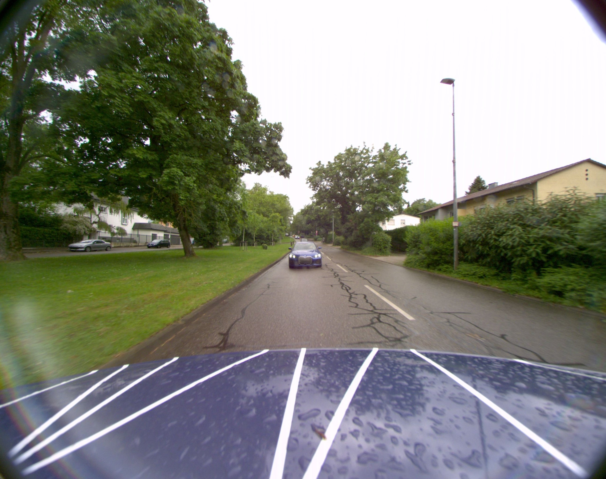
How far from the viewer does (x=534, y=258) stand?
238 inches

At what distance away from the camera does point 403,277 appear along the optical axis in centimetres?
957

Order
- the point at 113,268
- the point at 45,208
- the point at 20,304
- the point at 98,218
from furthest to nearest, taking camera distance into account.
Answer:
the point at 98,218 > the point at 45,208 > the point at 113,268 > the point at 20,304

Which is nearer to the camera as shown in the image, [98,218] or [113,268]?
[113,268]

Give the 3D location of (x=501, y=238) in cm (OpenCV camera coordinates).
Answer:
(657, -11, 710)

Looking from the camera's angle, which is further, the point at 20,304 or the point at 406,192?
the point at 406,192

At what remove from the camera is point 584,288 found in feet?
16.5

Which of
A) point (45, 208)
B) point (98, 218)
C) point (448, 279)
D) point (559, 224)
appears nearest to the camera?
point (559, 224)

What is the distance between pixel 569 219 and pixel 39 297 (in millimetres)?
14126

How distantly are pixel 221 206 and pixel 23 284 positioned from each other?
12.4 meters

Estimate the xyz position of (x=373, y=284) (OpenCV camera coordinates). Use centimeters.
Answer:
(256, 158, 788)

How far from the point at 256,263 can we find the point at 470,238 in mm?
10809

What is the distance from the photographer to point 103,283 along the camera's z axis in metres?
6.94

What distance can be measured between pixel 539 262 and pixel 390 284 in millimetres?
4085

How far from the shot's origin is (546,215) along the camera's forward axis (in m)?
6.69

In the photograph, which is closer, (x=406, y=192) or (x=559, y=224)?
(x=559, y=224)

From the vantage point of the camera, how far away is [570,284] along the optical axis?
17.1ft

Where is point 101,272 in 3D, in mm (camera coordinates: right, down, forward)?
(-8568, 1288, 8994)

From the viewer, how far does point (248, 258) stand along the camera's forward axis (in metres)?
16.4

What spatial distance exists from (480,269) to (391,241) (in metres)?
17.0

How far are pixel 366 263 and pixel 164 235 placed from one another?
49.9m

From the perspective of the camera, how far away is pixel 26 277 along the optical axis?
24.4 feet

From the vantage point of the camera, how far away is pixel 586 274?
19.2ft
